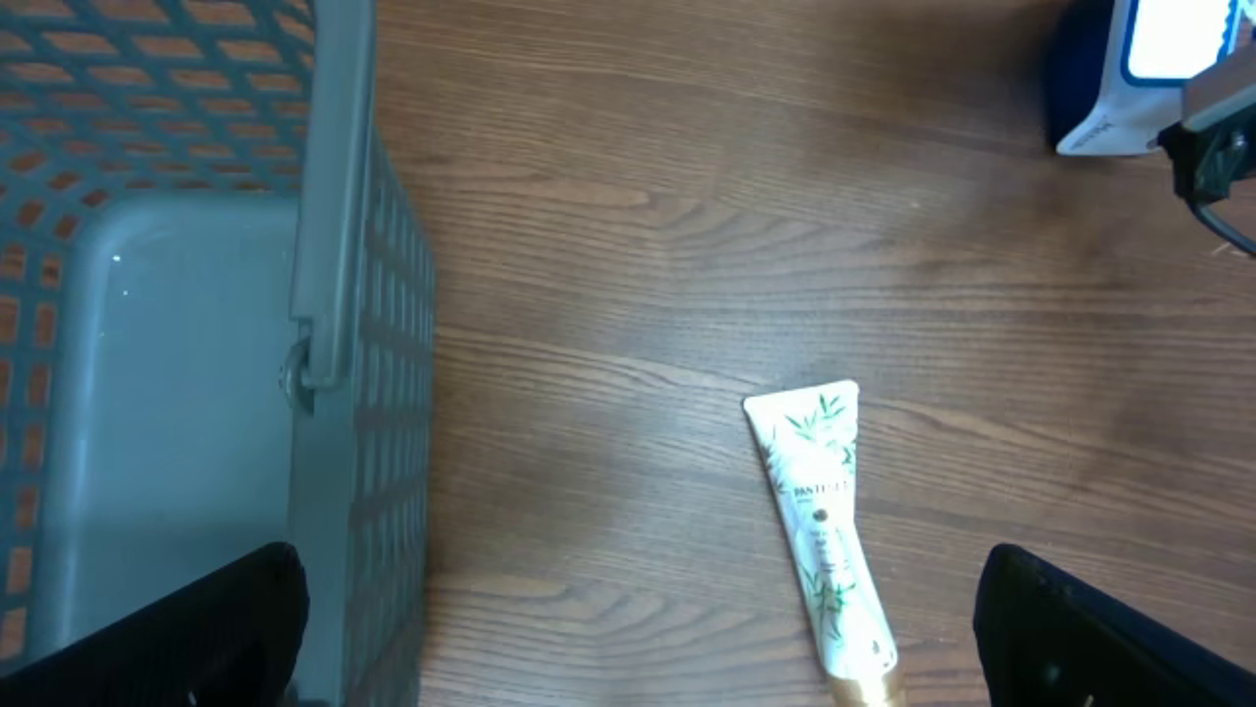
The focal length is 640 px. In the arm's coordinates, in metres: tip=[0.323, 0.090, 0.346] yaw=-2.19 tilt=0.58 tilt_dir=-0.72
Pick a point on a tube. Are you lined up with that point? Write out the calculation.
Tube: pixel (805, 421)
Going straight down, the gripper lands at: (593, 462)
Error right in the picture ~ 0.143 m
Error up in the picture ~ 0.030 m
Picture right, in the arm's axes = (cos(yaw), sin(yaw)) = (cos(-2.19), sin(-2.19)) = (-0.580, -0.814)
Picture up, in the arm's axes = (-sin(yaw), cos(yaw)) = (0.814, -0.580)
Move = error right * picture right + error up * picture up = 0.143 * (-0.580, -0.814) + 0.030 * (0.814, -0.580) = (-0.059, -0.134) m
Target = tip + move = (0.323, 0.090) + (-0.059, -0.134) = (0.264, -0.044) m
Length of the move = sqrt((-0.059)**2 + (-0.134)**2) = 0.146 m
Lined up (within 0.02 m)? 0.146 >= 0.02, so no
